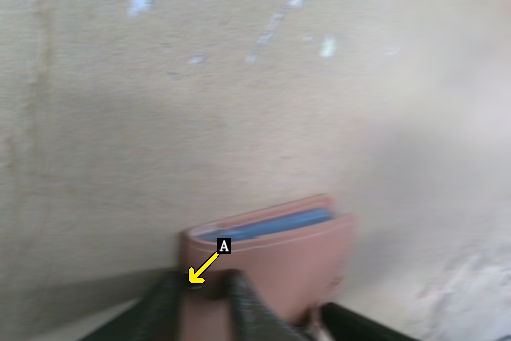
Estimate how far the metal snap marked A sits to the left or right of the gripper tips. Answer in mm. 4 mm to the left
